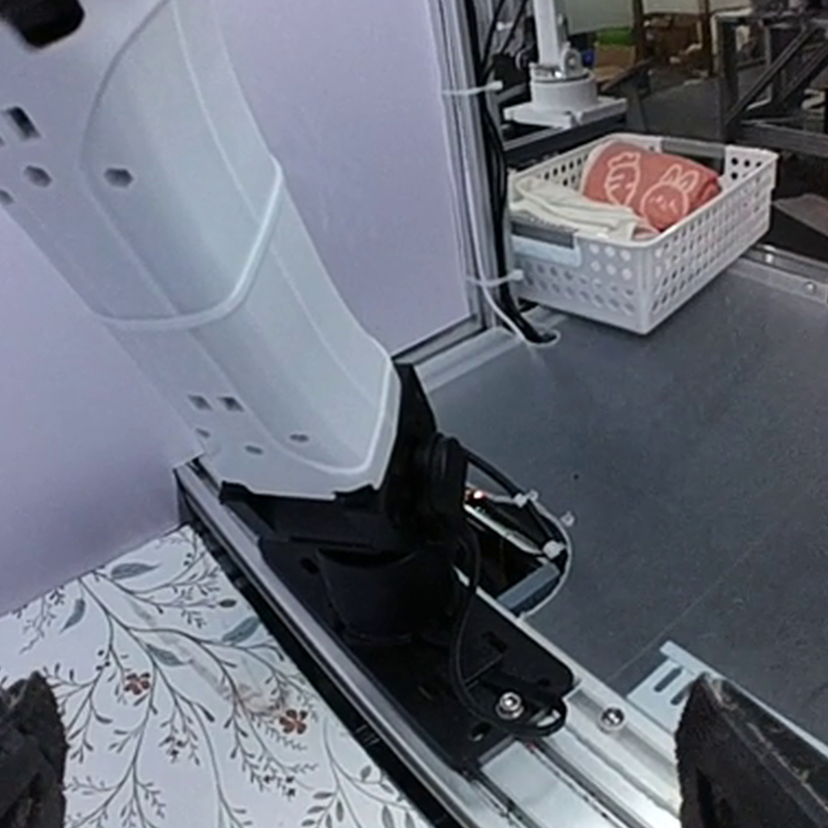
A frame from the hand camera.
Based on this wrist cam shot, is the floral cloth at 213,778 left of where the TCP is now? True or false? -> true
How far forward along the approach axis does the floral cloth at 213,778 sit relative to the gripper's fingertips? Use a full sentence. -> For the fingertips to be even with the floral cloth at 213,778, the arm must advance 0.124 m.
Does the robot need to move its hand up or down, as its camera sees things, to point at the floral cloth at 213,778? Use a full sentence. -> Judging by the wrist camera, the tool tip reaches alignment with the floral cloth at 213,778 by moving down.
